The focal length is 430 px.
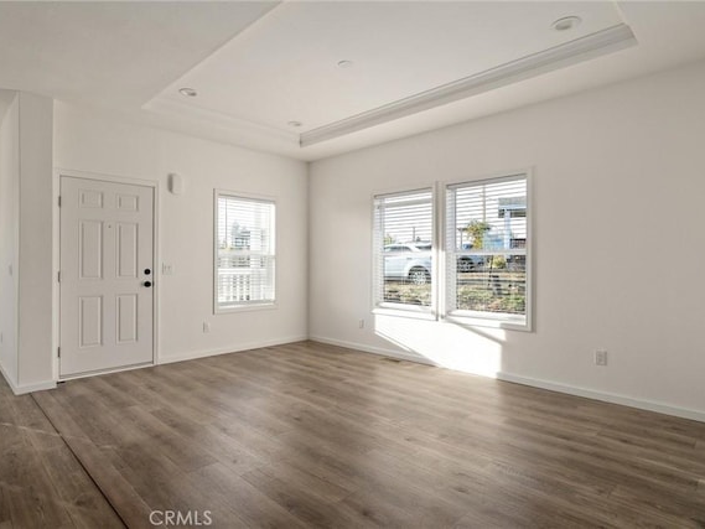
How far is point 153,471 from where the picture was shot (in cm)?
248

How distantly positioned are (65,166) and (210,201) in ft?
5.32

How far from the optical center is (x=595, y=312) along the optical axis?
12.9 feet

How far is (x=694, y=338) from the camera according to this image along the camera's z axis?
3.43m

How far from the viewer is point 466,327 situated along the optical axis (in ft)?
15.7

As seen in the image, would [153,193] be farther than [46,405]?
Yes

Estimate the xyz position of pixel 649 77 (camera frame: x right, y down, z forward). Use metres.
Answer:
(2.44, -1.53, 3.64)

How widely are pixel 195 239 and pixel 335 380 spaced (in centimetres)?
252

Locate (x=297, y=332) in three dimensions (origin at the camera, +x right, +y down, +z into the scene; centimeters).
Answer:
(-83, 104, 657)

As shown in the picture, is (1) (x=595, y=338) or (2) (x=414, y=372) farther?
(2) (x=414, y=372)

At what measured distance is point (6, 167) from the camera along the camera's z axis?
4434 millimetres

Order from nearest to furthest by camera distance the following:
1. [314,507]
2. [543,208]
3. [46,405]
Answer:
[314,507] → [46,405] → [543,208]

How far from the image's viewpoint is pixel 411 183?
17.4 feet

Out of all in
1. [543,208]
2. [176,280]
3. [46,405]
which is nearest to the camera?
[46,405]

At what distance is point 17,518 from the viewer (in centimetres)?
203

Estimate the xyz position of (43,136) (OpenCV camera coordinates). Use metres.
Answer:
(-2.90, -1.20, 3.99)

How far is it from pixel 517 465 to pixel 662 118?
9.78 ft

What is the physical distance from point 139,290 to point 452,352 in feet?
11.9

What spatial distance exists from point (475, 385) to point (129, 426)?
10.0 feet

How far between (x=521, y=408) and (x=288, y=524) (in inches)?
92.5

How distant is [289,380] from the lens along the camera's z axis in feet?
14.4

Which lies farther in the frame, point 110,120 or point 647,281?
point 110,120

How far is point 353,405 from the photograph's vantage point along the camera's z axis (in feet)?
12.0
